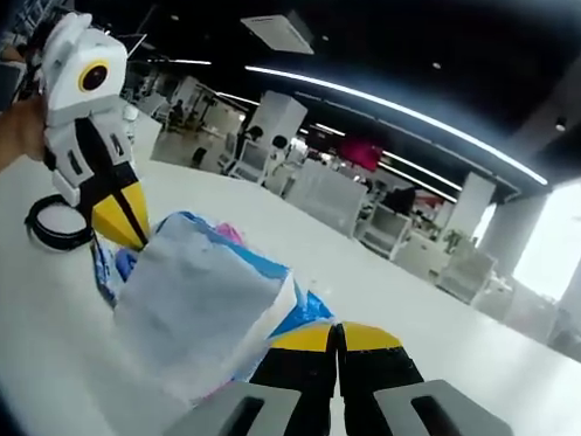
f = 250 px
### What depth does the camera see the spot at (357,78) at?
3.52 metres

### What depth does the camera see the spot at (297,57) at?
3.71 metres

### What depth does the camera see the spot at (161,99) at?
2.34 metres

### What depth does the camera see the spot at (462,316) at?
0.63 metres

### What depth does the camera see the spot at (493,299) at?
2.17 metres

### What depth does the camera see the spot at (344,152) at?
3.37 metres

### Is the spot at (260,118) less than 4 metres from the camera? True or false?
False

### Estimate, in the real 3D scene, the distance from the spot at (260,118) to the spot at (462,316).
5.40 metres

